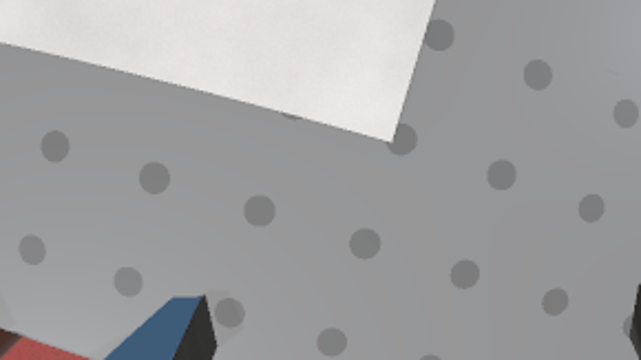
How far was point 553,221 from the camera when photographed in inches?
9.11

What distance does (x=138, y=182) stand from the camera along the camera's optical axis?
22.5cm

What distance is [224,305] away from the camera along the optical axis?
0.231m

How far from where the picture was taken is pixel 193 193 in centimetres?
22.6

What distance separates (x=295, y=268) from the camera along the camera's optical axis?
0.230 m

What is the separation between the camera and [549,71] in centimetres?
22.4

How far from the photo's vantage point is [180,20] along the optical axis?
8.54 inches

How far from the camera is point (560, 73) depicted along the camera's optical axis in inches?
8.83

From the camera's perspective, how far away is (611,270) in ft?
0.771

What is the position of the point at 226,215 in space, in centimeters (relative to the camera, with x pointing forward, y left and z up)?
(22.7, 3.3, -1.2)
